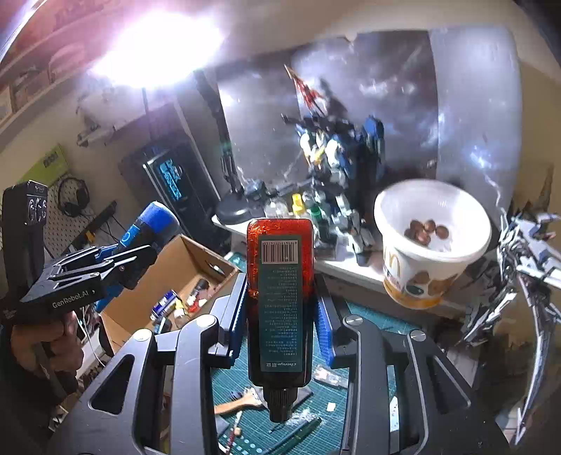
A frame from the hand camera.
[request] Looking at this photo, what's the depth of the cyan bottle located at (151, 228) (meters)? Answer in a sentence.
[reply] From where the picture was taken, the cyan bottle located at (151, 228) is about 0.179 meters away.
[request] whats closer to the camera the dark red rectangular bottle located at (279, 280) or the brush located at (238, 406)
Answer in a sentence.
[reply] In this photo, of the dark red rectangular bottle located at (279, 280) and the brush located at (238, 406), the one closer to the camera is the dark red rectangular bottle.
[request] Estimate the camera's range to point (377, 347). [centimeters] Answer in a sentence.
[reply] The depth of point (377, 347) is 6.1 centimeters.
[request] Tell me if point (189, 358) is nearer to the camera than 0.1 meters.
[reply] Yes
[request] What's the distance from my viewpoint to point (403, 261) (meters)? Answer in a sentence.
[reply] Relative to the camera, point (403, 261) sits at a depth of 0.231 meters.
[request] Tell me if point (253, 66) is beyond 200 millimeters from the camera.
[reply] Yes
